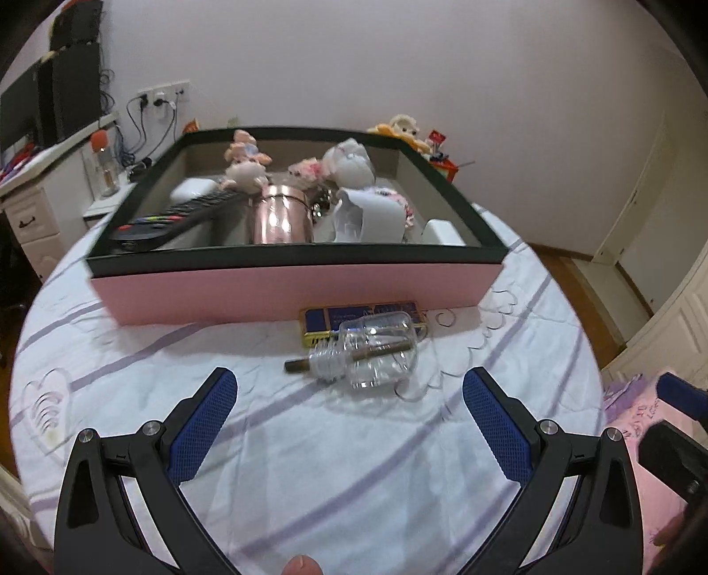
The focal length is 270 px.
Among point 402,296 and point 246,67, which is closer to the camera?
point 402,296

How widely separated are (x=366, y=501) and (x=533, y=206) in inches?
77.08

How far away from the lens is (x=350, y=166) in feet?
0.818

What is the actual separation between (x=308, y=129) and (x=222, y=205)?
17.7 centimetres

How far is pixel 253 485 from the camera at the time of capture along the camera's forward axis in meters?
0.101

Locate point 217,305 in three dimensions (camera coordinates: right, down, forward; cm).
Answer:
(-7.6, 0.8, 14.7)

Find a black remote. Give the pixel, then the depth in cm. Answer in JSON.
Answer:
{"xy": [177, 217], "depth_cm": 12.9}

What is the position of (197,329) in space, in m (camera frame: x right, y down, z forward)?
(-0.094, 0.024, 0.152)

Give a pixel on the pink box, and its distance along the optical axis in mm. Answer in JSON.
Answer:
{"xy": [292, 288], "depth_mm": 150}

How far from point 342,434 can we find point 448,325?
0.110 metres

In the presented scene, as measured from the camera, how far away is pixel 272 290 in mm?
148

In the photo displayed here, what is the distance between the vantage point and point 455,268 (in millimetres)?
168

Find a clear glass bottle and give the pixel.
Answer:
(376,356)

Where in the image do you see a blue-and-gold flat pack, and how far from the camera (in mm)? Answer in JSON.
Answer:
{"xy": [318, 320], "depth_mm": 161}

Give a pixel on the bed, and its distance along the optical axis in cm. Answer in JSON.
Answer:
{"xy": [310, 442], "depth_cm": 12.2}

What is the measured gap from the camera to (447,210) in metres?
0.239

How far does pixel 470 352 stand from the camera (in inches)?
6.88

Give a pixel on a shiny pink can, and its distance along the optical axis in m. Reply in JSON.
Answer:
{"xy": [283, 215], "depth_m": 0.161}

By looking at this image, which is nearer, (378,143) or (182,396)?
(182,396)

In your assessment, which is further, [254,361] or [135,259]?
[254,361]

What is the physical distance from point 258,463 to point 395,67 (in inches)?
48.48

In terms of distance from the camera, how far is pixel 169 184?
0.732 ft

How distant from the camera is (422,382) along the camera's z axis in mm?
155
